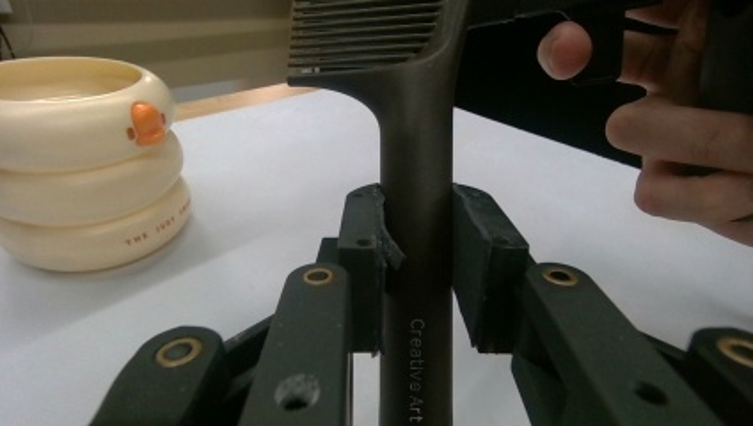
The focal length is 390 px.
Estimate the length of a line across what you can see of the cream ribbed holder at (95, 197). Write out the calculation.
Real span ≈ 12.8 cm
Edges: (95, 59), (95, 268)
Span in pixels = 268 - 59 = 209 px
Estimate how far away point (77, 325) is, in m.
0.195
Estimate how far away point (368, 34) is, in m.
0.088
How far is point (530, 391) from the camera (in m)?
0.071
